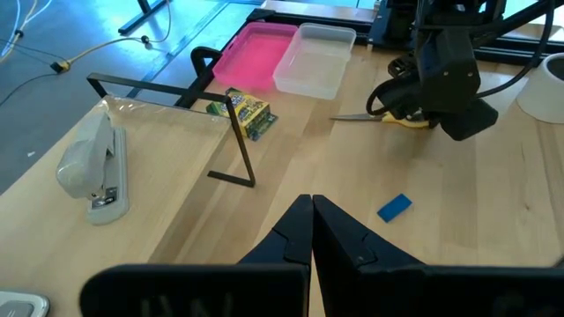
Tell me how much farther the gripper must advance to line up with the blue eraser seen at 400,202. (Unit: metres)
0.272 metres ahead.
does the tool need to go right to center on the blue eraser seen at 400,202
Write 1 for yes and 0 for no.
1
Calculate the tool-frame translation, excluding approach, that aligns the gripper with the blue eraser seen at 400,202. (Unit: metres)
Move the gripper 0.157 metres right and 0.143 metres down.
